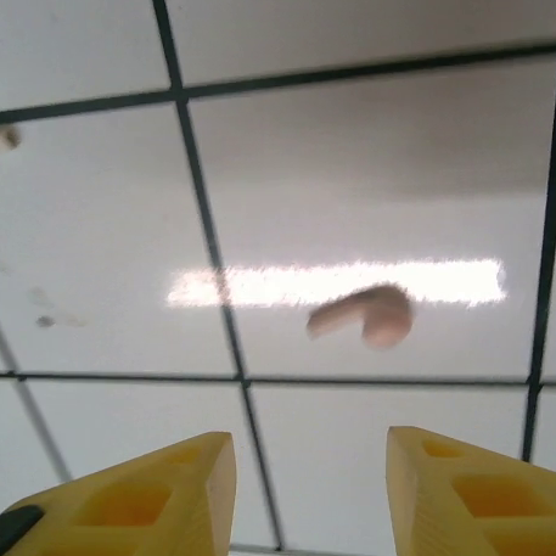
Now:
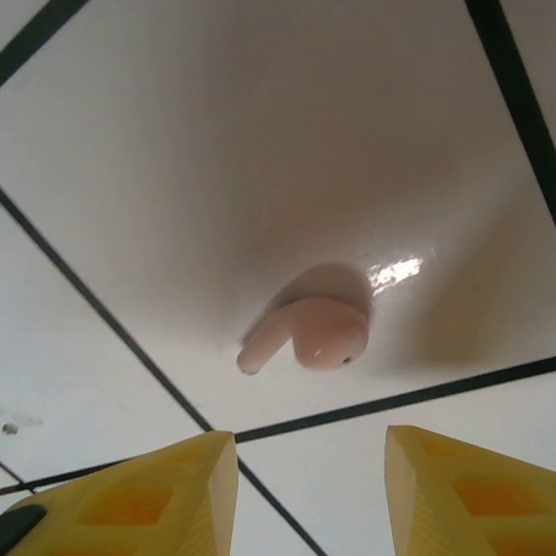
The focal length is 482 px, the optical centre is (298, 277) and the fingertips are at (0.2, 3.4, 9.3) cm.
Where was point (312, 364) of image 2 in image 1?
[370, 343]
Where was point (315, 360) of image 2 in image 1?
[373, 341]
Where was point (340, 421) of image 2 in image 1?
[342, 391]
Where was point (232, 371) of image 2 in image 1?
[297, 333]
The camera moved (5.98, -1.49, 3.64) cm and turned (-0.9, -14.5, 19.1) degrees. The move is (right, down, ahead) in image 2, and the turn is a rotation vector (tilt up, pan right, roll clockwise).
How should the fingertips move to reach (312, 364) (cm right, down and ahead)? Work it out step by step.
In image 1: (370, 343)
Lens distortion: small
With the camera's turn undone = (370, 343) rotated by (0.9, 14.5, -19.1) degrees = (518, 290)
Shift in x = 518 - 312 = 206 px
Pixels from centre = 518 - 298 = 220 px
Depth = (focal length * move right - pixels from centre * move ahead) / shift = (482 * 5.98 - 220 * 3.64) / 206 = (2882.36 - 800.8) / 206 = 2081.56 / 206 = 10.1 cm
Right of the camera = (x - centre x) * depth / focal length = (312 - 298) * 10.1 / 482 = 0.3 cm
Down from the camera = (y - centre y) * depth / focal length = (364 - 277) * 10.1 / 482 = 1.8 cm
Offset = (right, down, depth) - fingertips = (0.3, 1.8, 10.1) - (0.2, 3.4, 9.3) = (0.1, -1.6, 0.8) cm
Between the fingers? maybe
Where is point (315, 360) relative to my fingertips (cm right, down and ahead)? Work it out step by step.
In image 1: (373, 341)
Lens distortion: small
With the camera's turn undone = (373, 341) rotated by (0.9, 14.5, -19.1) degrees = (521, 287)
Shift in x = 521 - 315 = 206 px
Pixels from centre = 521 - 298 = 223 px
Depth = (focal length * move right - pixels from centre * move ahead) / shift = (482 * 5.98 - 223 * 3.64) / 206 = (2882.36 - 811.72) / 206 = 2070.64 / 206 = 10.1 cm
Right of the camera = (x - centre x) * depth / focal length = (315 - 298) * 10.1 / 482 = 0.4 cm
Down from the camera = (y - centre y) * depth / focal length = (360 - 277) * 10.1 / 482 = 1.7 cm
Offset = (right, down, depth) - fingertips = (0.4, 1.7, 10.1) - (0.2, 3.4, 9.3) = (0.2, -1.7, 0.8) cm
Between the fingers? maybe
